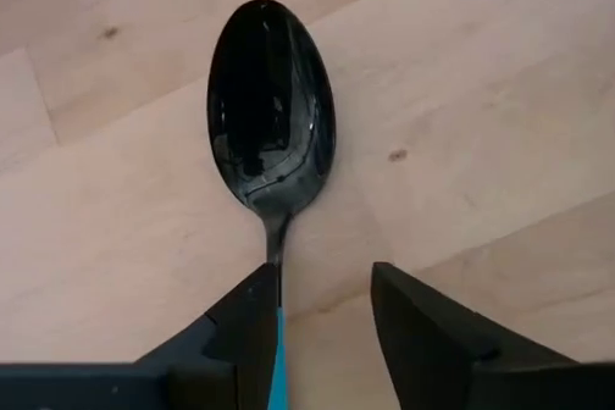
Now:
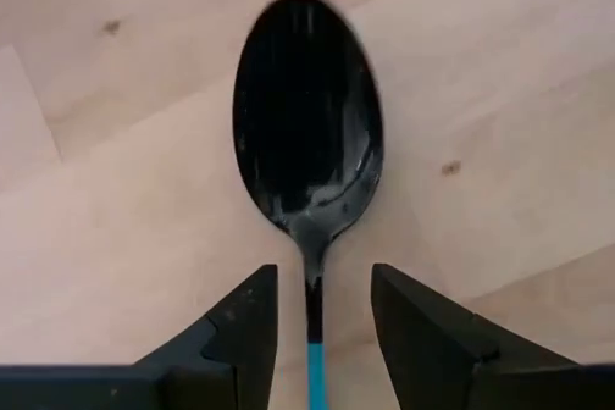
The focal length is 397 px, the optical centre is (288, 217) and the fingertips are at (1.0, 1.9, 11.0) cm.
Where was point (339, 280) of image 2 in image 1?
[298, 252]
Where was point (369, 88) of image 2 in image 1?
[321, 82]
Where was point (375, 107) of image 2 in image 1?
[327, 102]
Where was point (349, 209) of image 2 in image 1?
[306, 190]
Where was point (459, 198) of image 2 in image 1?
[406, 181]
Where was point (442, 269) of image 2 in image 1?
[392, 242]
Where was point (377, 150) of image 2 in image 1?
[330, 138]
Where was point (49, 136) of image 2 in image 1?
[49, 126]
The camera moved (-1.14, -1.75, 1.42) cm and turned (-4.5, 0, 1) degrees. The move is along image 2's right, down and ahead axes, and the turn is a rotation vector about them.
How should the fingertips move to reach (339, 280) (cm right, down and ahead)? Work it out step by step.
Same point in image 1: (298, 252)
Lens distortion: small
With the camera's turn undone = (298, 252) rotated by (4.5, 0, -1) degrees = (298, 221)
Disparity in y = 221 − 280 = -59 px
Pixels from centre = 221 − 217 = 4 px
Depth = (focal length × move down − pixels from centre × move ahead) / disparity = (397 × (-1.75) − 4 × 1.42) / (-59) = (-694.75 − 5.68) / (-59) = -700.43 / (-59) = 11.9 cm
Right of the camera = (x − centre x) × depth / focal length = (339 − 288) × 11.9 / 397 = 1.5 cm
Down from the camera = (y − centre y) × depth / focal length = (280 − 217) × 11.9 / 397 = 1.9 cm
From the fingertips = (right, down, depth) − fingertips = (1.5, 1.9, 11.9) − (1.0, 1.9, 11.0) = (0.5, 0.0, 0.9) cm
Between the fingers? maybe
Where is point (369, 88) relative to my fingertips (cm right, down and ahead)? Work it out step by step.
Same point in image 1: (321, 82)
Lens distortion: small
With the camera's turn undone = (321, 82) rotated by (4.5, 0, -1) degrees = (319, 46)
Disparity in x = 319 − 369 = -50 px
Pixels from centre = 319 − 288 = 31 px
Depth = (focal length × move right − pixels from centre × move ahead) / disparity = (397 × (-1.14) − 31 × 1.42) / (-50) = (-452.58 − 44.02) / (-50) = -496.6 / (-50) = 9.9 cm
Right of the camera = (x − centre x) × depth / focal length = (369 − 288) × 9.9 / 397 = 2.0 cm
Down from the camera = (y − centre y) × depth / focal length = (88 − 217) × 9.9 / 397 = -3.2 cm
From the fingertips = (right, down, depth) − fingertips = (2.0, -3.2, 9.9) − (1.0, 1.9, 11.0) = (1.0, -5.1, -1.1) cm
Between the fingers? no
